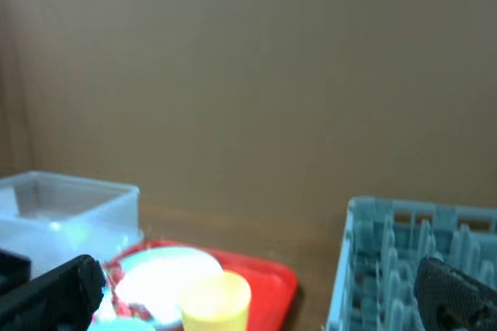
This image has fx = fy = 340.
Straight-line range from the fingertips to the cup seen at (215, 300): 287 millimetres.
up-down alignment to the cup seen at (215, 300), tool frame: Down: 218 millimetres.
